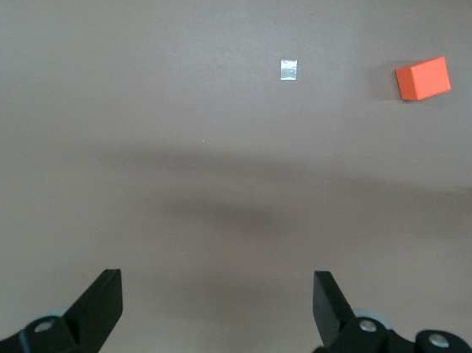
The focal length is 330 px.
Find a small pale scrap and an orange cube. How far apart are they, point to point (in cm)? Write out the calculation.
Small pale scrap: at (289, 69), depth: about 50.0 cm
Orange cube: at (424, 79), depth: about 45.6 cm
Difference across the image: about 18.5 cm
Depth difference = 50.0 - 45.6 = 4.4 cm
Total distance = sqrt(difference across the image^2 + depth difference^2) = sqrt(18.5^2 + 4.4^2) = 19.0 cm
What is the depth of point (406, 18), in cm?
48.8
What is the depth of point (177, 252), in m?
0.553
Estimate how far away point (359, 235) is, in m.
0.549
